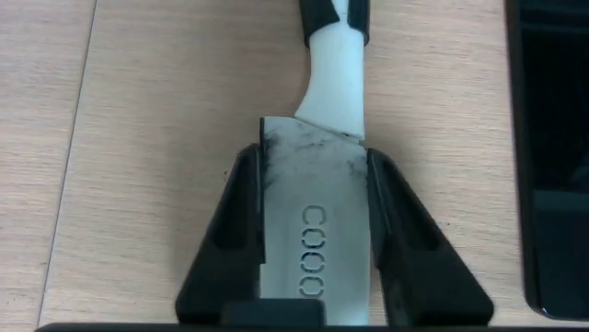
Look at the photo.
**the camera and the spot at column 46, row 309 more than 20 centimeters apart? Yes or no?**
no

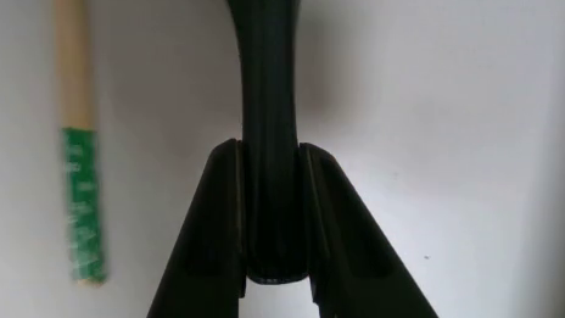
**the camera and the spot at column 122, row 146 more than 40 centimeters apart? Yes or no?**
no

